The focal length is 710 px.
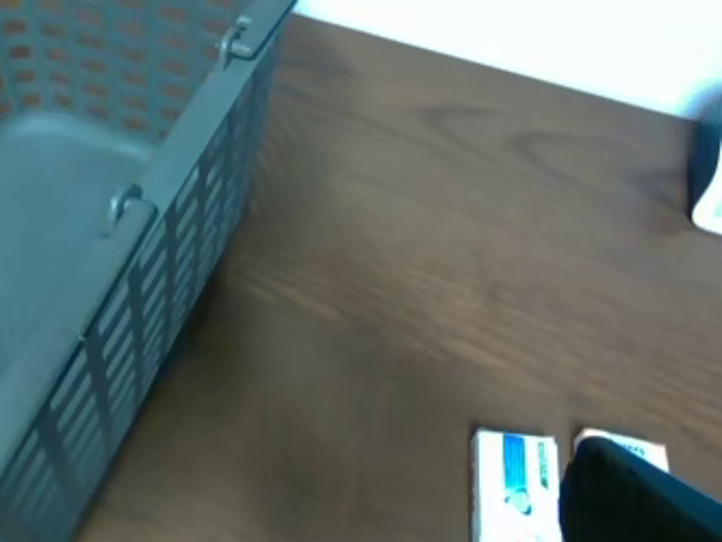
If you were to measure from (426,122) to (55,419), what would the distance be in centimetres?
49.9

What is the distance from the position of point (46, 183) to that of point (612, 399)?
461 mm

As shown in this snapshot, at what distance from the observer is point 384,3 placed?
0.72 meters

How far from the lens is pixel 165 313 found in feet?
1.28

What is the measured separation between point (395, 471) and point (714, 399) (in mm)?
246

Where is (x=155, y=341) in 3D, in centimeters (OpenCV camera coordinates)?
(-11.9, 4.1, 39.5)

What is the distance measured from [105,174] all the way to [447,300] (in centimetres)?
29.3

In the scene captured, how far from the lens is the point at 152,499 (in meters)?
0.45

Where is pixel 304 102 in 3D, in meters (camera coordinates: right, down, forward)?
(-0.056, -0.162, 0.673)

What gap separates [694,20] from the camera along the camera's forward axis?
66.3 centimetres

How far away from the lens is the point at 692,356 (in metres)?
0.58

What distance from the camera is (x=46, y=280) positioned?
49.1 cm

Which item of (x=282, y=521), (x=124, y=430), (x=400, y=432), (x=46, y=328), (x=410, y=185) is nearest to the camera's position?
(x=46, y=328)

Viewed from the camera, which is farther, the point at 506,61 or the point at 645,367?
the point at 506,61

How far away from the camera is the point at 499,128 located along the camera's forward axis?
2.266 ft

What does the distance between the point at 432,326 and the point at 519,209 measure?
5.92 inches

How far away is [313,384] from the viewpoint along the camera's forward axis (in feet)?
1.68

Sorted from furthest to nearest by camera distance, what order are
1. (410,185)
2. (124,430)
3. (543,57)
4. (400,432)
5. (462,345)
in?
(543,57)
(410,185)
(462,345)
(400,432)
(124,430)

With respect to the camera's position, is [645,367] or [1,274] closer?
[1,274]

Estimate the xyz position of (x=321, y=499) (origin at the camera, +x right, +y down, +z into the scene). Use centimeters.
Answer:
(-2.8, 14.9, 47.0)

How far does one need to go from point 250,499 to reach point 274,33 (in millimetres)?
299

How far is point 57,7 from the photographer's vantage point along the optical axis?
0.48 meters

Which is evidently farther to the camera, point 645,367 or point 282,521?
point 645,367
